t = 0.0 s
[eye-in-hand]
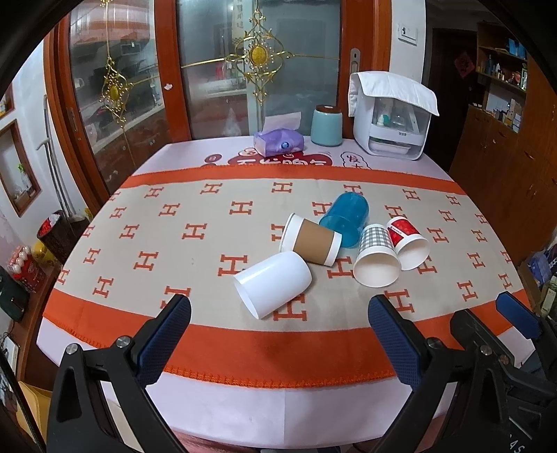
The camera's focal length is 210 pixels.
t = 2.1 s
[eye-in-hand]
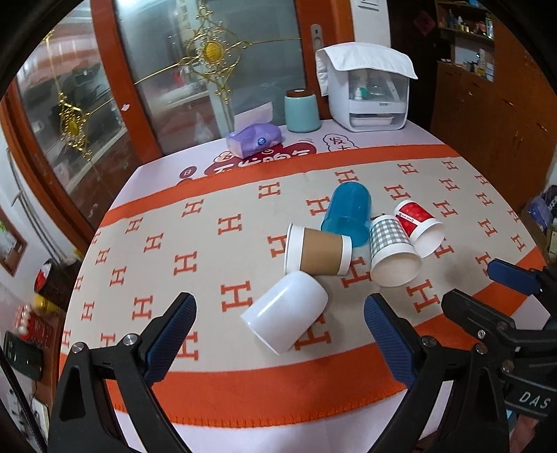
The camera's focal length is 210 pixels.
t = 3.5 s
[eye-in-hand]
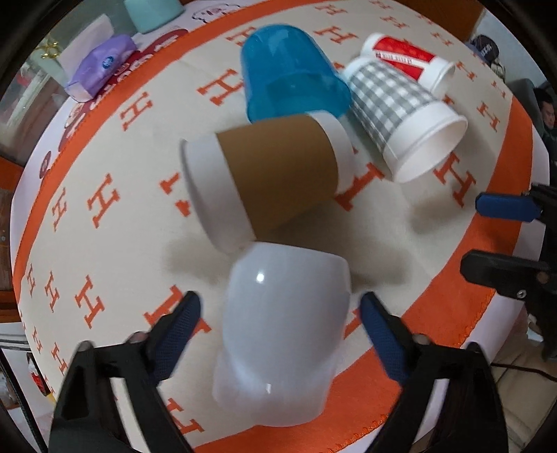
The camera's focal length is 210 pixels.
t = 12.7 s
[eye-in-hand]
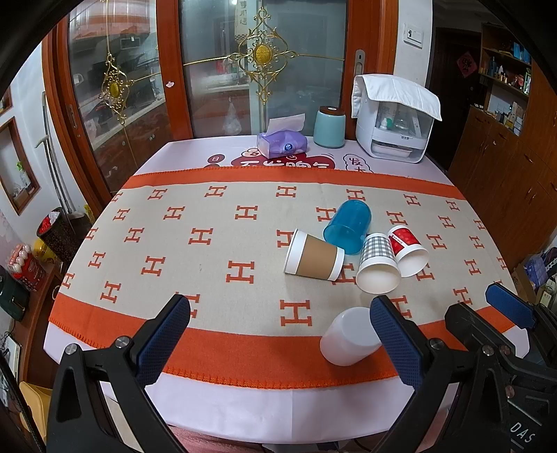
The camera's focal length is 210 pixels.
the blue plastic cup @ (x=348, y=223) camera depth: 34.3 cm
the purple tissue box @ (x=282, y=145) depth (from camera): 59.4 cm
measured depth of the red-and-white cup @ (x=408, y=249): 30.0 cm
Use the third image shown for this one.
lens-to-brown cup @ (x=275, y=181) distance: 9.1 cm
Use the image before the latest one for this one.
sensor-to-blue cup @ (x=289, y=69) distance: 9.7 cm
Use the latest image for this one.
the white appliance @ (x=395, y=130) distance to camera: 55.6 cm
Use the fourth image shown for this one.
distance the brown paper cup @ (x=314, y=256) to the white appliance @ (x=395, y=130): 55.6 cm
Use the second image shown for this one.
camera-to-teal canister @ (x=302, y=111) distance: 56.1 cm
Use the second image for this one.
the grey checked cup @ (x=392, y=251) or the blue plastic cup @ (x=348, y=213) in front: the grey checked cup
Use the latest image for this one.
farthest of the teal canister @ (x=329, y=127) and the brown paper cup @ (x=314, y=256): the teal canister
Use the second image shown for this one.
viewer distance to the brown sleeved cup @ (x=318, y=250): 25.5 cm
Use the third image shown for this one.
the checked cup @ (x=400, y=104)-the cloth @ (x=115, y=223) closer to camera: the checked cup
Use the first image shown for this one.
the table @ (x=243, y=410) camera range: 18.5 cm
